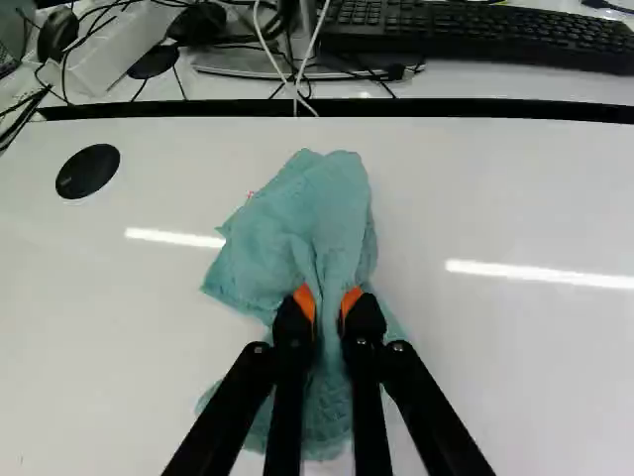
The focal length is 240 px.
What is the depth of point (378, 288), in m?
0.214
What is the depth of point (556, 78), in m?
0.296
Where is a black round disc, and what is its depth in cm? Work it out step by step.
Position in the image: (93, 166)
Endpoints: (62, 197), (112, 146)
Apparent size = sqrt((112 - 62)^2 + (197 - 146)^2) = 71 px
Actual size: about 8.9 cm
Depth = focal length * actual size / apparent size = 240 * 8.9 / 71 = 30.1 cm
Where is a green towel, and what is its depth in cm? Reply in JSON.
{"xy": [304, 230], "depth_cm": 16.0}
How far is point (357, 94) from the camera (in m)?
0.309
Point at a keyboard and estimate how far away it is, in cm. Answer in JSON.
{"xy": [448, 30], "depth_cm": 29.7}
